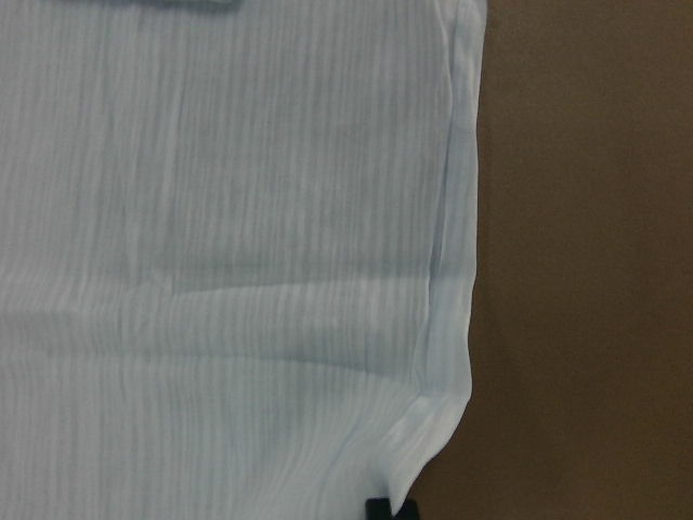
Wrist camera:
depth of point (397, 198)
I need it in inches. 8.3 in.
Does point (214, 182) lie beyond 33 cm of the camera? No.
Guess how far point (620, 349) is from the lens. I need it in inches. 7.9 in.
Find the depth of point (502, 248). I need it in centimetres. 20.6 cm.
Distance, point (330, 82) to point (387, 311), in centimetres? 10.1 cm.
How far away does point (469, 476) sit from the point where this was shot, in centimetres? 20.0 cm.
